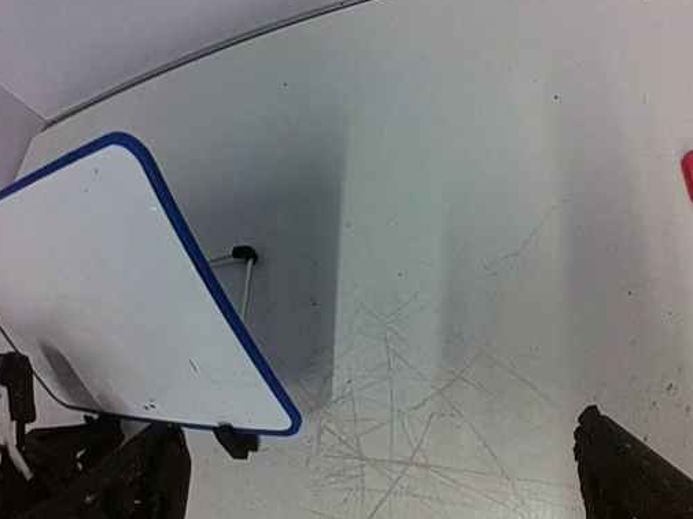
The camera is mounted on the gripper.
Q: To shove the board near column 99, row 283 toward the middle of the image, which side of it do you press on, right or left?
A: left
Q: If the camera rolled a half turn around its lens axis, which side of the image would the board near column 99, row 283 be on, left or right?
A: right
